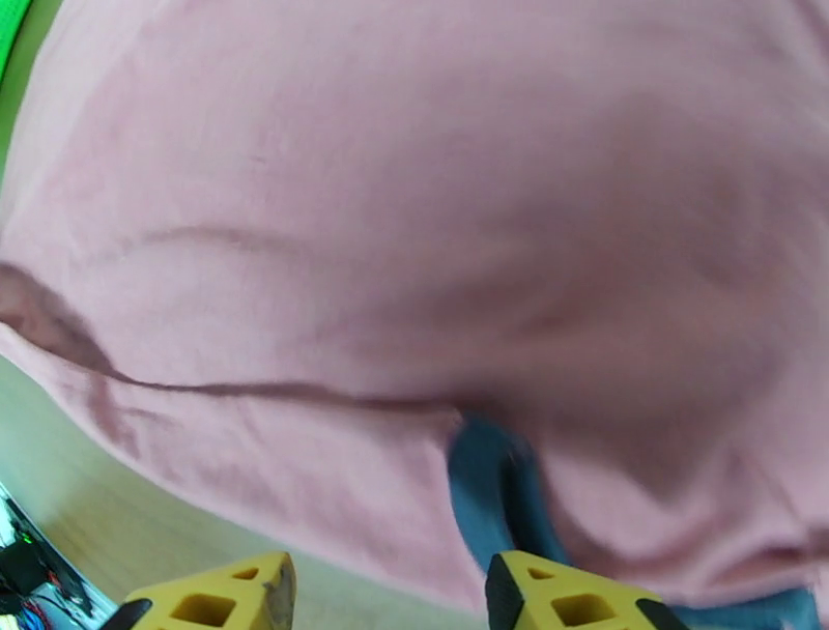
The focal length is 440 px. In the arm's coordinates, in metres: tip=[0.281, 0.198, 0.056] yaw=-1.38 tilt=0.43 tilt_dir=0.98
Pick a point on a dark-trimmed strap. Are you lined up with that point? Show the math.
Dark-trimmed strap: at (496, 486)
Spot straight below the gripper: (448, 489)
Gap right in the image ≈ 0.015 m
Gap up in the image ≈ 0.002 m
Image right, in the arm's axes = (cos(yaw), sin(yaw)) = (cos(-1.38), sin(-1.38)) = (0.190, -0.982)
Image up, in the arm's axes = (-sin(yaw), cos(yaw)) = (0.982, 0.190)
Move = gap right × image right + gap up × image up = 0.015 × (0.190, -0.982) + 0.002 × (0.982, 0.190) = (0.005, -0.014) m
New position = tip + move = (0.281, 0.198) + (0.005, -0.014) = (0.286, 0.184) m
Length of the move = √(0.005² + (-0.014)²) = 0.015 m
Lined up (within 0.02 m)? 0.015 < 0.02, so yes
